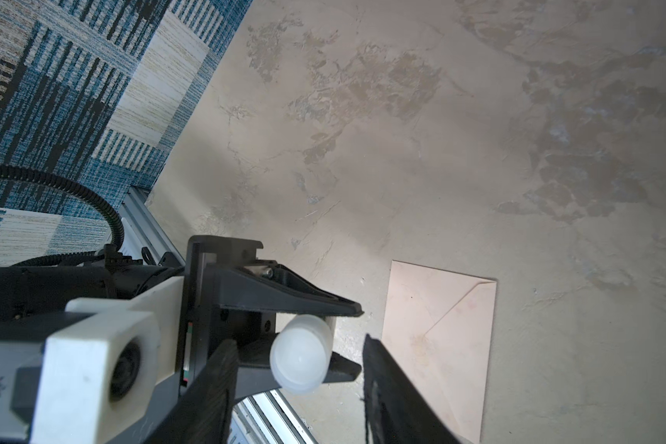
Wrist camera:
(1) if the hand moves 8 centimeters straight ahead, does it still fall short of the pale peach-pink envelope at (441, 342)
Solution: yep
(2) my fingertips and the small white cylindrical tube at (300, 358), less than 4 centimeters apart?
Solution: yep
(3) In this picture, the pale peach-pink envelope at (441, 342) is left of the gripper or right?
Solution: right
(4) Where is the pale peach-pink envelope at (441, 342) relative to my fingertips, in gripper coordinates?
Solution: 16.6 centimeters to the right, 18.0 centimeters down, 14.3 centimeters forward
